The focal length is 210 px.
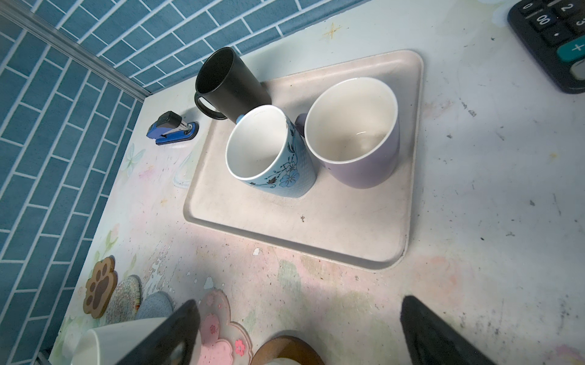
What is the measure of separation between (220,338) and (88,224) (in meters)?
0.60

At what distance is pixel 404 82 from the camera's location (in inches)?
10.71

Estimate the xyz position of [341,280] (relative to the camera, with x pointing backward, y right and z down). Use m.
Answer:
(-0.239, 0.051, 0.097)

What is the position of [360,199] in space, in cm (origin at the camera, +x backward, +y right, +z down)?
(-25.4, 7.8, 1.0)

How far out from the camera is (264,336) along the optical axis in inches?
10.29

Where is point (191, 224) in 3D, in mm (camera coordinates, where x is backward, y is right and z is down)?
(-391, -201, 60)

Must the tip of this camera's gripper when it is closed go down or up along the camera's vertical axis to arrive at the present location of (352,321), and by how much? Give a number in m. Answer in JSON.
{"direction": "down", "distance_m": 0.081}

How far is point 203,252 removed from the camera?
0.36m

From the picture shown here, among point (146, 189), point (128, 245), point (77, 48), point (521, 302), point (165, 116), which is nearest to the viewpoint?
point (521, 302)

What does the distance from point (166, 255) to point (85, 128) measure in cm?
50.4

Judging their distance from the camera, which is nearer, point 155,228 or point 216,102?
point 216,102

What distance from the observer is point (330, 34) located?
0.37 m

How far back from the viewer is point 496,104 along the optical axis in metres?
0.22

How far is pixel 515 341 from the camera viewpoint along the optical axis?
0.17 m

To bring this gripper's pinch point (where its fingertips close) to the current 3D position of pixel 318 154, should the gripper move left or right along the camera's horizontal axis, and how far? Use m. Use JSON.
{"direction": "right", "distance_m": 0.023}

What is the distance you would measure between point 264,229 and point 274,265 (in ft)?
0.17

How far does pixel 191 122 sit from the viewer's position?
50.3cm

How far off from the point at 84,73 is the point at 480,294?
97.7cm

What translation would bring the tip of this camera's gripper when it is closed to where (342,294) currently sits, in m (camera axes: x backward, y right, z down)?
(-0.139, 0.051, 0.060)

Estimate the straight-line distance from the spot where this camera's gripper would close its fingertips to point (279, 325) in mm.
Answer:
195

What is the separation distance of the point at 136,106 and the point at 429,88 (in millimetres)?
867

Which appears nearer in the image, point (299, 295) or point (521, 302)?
point (521, 302)

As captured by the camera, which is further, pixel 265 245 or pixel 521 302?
pixel 265 245

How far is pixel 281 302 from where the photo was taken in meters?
0.26

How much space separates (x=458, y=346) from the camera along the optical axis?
0.07 meters

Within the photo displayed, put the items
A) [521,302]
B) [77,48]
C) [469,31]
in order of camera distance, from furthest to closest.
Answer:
1. [77,48]
2. [469,31]
3. [521,302]

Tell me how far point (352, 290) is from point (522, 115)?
242 mm
